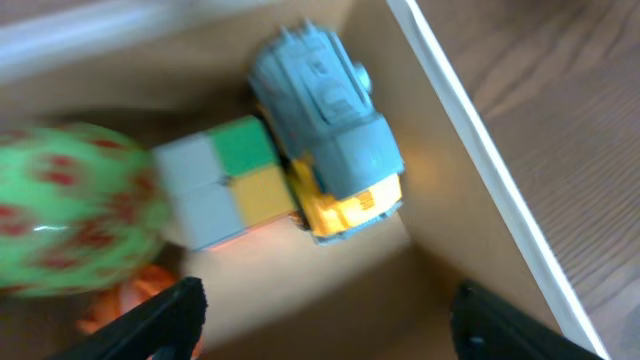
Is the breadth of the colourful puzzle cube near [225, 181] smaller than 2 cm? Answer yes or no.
No
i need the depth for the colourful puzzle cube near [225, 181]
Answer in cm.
14.6 cm
